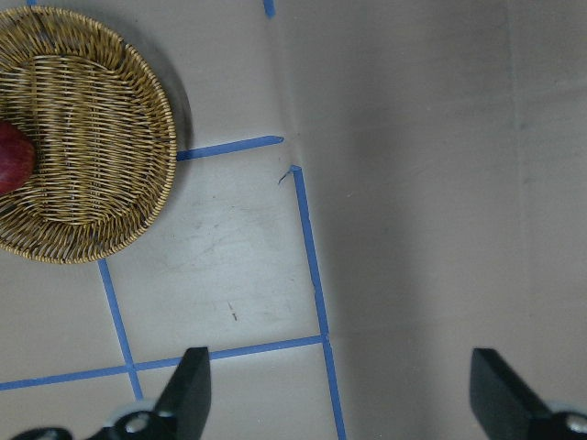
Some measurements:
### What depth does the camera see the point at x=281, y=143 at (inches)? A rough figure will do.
18 inches.

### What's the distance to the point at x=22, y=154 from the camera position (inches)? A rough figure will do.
16 inches.

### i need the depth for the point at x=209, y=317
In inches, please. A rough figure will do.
19 inches.

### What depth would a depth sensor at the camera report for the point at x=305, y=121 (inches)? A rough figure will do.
18 inches.

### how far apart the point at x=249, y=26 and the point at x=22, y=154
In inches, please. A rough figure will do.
10 inches.

